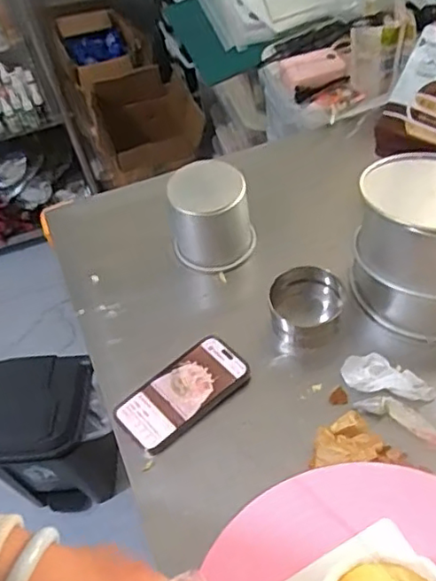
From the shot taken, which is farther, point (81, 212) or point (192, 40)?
point (192, 40)

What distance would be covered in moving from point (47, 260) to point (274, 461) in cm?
126.4

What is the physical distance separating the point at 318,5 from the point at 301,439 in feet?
2.84

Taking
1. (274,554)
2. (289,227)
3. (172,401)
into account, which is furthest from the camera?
(289,227)

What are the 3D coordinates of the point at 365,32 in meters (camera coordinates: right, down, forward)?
(0.237, -0.400, 1.006)

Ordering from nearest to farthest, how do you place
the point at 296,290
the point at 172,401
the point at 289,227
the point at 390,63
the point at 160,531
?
the point at 160,531, the point at 172,401, the point at 296,290, the point at 390,63, the point at 289,227

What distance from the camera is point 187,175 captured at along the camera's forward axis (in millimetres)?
814

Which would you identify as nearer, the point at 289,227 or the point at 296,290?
the point at 296,290

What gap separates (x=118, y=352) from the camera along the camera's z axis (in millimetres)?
1270

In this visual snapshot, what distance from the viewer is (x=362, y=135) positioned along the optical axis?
3.574 ft

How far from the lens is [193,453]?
2.197ft

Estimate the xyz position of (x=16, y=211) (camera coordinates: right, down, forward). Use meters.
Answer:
(-0.538, -0.202, 1.766)

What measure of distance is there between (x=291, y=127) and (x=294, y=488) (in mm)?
683

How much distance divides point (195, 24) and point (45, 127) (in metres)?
0.49

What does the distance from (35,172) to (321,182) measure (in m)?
0.86

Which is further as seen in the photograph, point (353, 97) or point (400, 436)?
point (353, 97)

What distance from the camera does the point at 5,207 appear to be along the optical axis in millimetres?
1746

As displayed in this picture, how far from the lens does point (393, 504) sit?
482 millimetres

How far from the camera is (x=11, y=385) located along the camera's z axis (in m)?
1.24

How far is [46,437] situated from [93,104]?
902mm

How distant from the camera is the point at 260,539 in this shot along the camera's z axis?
48.0 cm

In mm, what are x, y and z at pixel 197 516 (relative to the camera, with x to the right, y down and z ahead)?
(-23, 245, 631)

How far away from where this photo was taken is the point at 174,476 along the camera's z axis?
0.65 m
